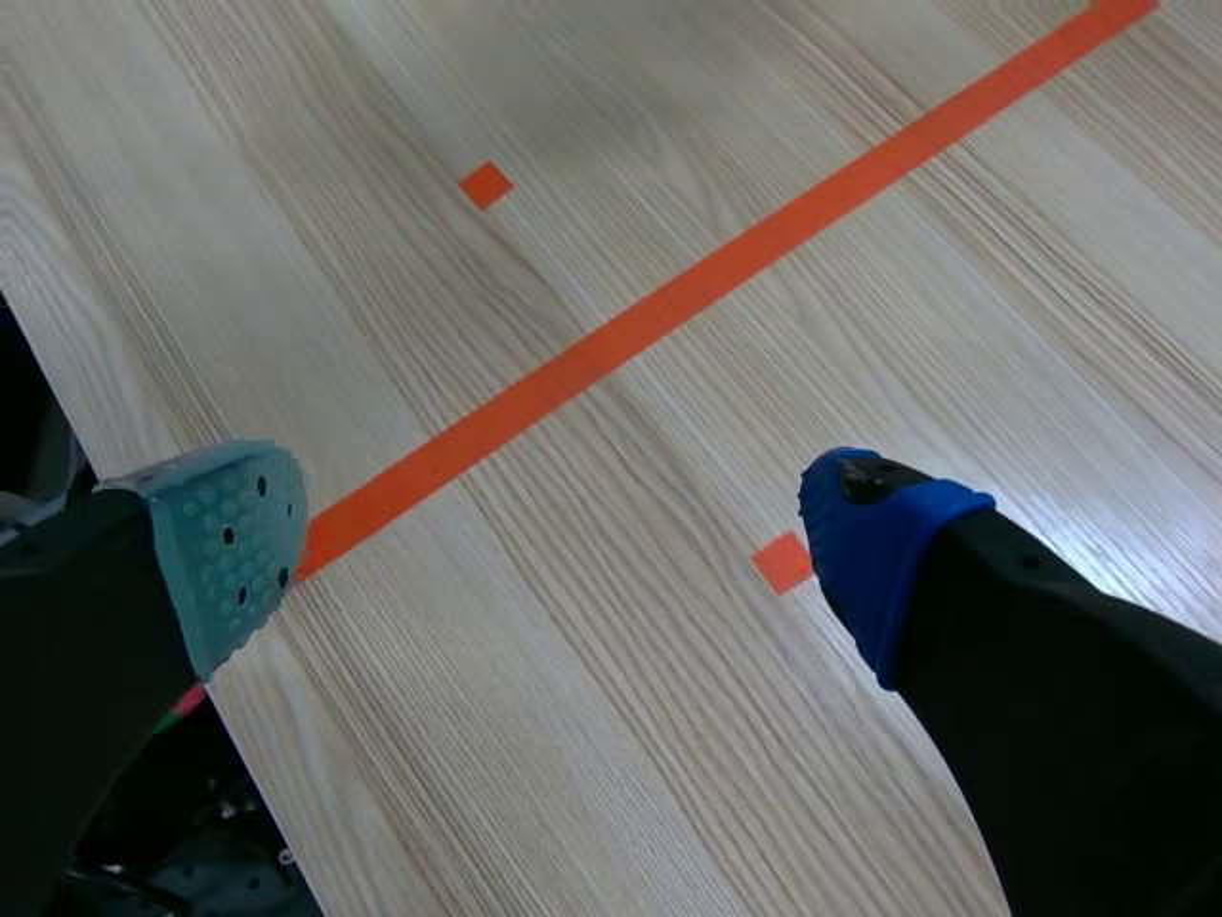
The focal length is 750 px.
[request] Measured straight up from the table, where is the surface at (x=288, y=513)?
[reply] 7.1 inches.
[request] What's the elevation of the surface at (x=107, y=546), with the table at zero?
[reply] 8.3 inches.
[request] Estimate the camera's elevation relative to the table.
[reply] 11.5 inches.
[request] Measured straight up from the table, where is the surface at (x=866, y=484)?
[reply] 7.8 inches.
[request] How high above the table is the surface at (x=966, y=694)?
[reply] 8.0 inches.
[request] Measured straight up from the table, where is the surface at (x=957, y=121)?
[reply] 0.0 inches.
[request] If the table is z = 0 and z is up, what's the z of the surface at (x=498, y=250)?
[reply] 0.0 inches.
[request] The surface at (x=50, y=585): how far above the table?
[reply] 8.6 inches.
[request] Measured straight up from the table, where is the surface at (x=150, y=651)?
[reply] 7.9 inches.
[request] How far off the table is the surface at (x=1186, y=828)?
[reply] 8.9 inches.
